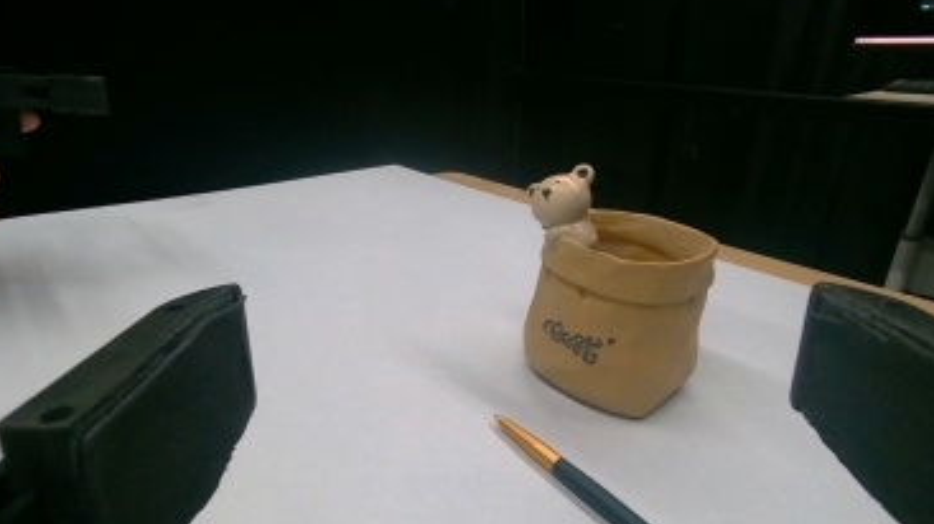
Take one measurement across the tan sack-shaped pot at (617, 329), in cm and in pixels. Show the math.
Physical size ~ 10.1 cm
Edges: (585, 403), (625, 212)
Apparent size = sqrt((625 - 585)**2 + (403 - 212)**2) = 195 px
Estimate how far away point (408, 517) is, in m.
0.198
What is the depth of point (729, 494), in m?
0.213
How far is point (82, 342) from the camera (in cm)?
29.6
